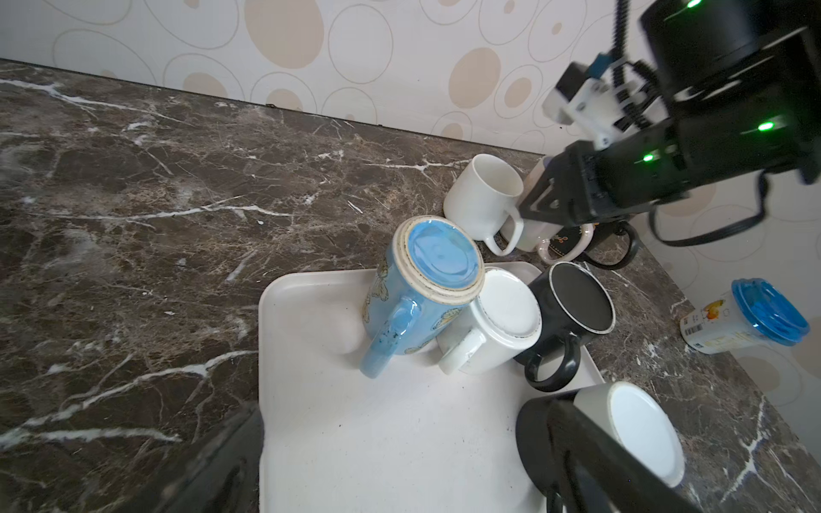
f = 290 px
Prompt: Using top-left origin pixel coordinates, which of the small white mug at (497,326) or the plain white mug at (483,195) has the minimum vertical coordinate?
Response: the plain white mug

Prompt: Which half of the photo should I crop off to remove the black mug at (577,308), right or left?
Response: right

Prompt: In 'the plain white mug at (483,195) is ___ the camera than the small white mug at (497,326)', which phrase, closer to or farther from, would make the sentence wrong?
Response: closer to

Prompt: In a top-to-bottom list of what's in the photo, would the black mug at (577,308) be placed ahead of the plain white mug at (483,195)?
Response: no

